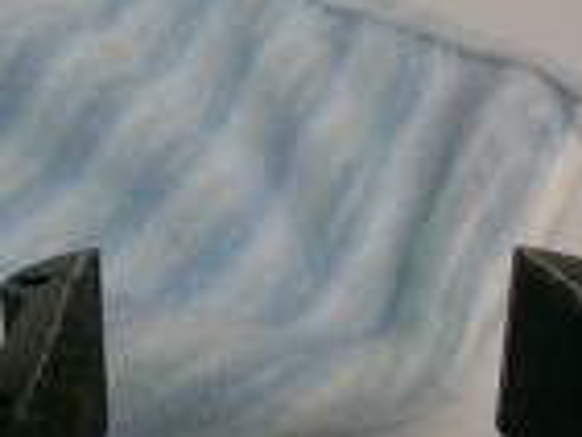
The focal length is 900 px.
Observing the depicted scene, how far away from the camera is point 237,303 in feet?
0.561

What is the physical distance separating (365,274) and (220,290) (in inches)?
1.14

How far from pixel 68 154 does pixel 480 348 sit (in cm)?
9.4

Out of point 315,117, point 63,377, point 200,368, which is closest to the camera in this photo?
point 63,377

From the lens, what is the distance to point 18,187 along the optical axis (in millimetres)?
183

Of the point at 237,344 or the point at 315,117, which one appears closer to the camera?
the point at 237,344

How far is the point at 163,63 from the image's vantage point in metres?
0.211

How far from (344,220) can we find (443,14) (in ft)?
0.241

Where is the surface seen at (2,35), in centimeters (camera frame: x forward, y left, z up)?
(21.1, 6.9, 4.3)

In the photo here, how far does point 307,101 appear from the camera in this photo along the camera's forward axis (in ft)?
0.682

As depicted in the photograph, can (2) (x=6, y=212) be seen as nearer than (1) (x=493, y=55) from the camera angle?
Yes

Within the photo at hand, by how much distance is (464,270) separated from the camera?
0.598 feet

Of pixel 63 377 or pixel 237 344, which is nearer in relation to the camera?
pixel 63 377

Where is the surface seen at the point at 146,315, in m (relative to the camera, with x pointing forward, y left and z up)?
(0.165, 0.027, -0.018)

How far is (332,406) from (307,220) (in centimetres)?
4.2

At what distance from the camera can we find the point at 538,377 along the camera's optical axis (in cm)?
9.8

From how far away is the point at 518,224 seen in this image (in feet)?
0.626

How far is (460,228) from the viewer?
7.43 inches

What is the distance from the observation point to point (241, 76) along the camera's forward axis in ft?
0.692

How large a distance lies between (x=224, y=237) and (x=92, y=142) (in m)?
0.038

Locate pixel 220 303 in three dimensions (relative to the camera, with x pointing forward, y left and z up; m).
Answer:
(0.171, 0.014, -0.016)

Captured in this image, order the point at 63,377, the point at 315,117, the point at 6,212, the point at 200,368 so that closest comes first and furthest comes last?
the point at 63,377 → the point at 200,368 → the point at 6,212 → the point at 315,117

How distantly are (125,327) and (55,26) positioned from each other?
0.089 metres
